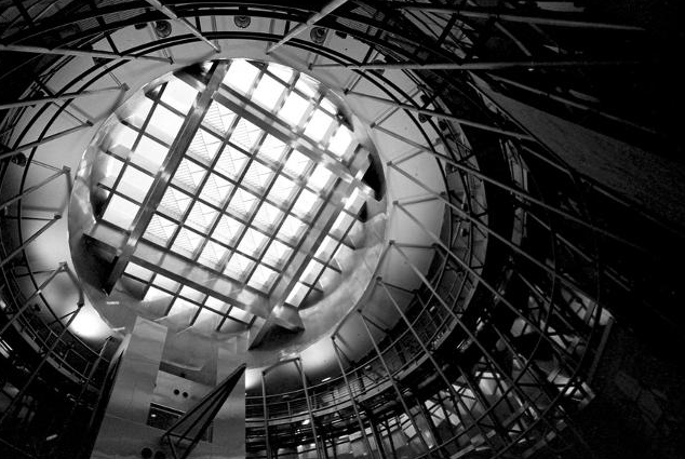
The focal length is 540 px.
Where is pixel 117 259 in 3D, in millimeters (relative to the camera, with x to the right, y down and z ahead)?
(-10522, 1411, 24910)

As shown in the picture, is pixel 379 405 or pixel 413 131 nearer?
pixel 413 131

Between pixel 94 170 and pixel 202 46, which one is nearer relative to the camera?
pixel 202 46

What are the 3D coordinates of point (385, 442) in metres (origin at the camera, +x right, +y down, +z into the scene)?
(1.95, 9.78, 24.82)

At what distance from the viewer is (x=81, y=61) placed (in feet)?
56.1

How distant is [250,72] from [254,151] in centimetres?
352

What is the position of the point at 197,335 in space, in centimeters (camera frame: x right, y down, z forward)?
(-739, 538, 2722)

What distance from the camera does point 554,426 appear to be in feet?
60.3

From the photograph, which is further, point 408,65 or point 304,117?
point 304,117

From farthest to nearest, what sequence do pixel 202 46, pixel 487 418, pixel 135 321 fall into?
1. pixel 135 321
2. pixel 487 418
3. pixel 202 46

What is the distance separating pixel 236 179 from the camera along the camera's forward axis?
976 inches

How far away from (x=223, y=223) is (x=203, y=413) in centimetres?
1015

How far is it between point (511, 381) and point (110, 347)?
18569 mm

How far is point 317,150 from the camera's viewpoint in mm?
23950

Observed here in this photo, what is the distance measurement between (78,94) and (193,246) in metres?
13.0

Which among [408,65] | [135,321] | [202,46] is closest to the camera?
[408,65]

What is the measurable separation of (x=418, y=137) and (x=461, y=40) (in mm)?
5149

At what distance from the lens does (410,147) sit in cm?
2130

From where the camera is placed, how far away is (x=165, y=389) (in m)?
22.1

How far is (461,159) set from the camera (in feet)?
63.3

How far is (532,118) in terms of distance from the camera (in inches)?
489

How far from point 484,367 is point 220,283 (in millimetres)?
13441

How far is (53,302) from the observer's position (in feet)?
78.8
